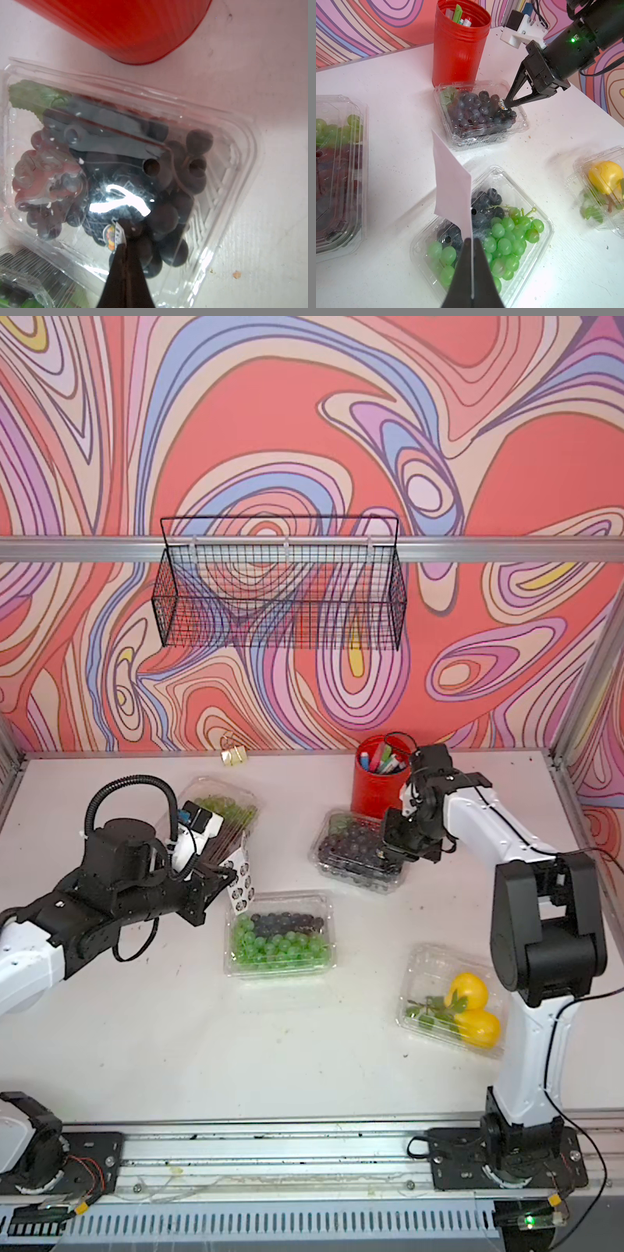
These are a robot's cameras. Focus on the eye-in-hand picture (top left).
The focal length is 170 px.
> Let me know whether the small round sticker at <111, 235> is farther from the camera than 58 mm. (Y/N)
Y
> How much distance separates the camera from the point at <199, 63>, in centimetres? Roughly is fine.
I'd say 14 cm.
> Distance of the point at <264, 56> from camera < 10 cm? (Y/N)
N
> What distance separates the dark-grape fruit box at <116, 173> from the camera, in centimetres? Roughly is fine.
It's 10 cm away.
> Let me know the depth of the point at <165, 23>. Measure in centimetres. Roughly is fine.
I'd estimate 11 cm.
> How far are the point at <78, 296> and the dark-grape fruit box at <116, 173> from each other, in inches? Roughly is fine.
That's roughly 8 in.
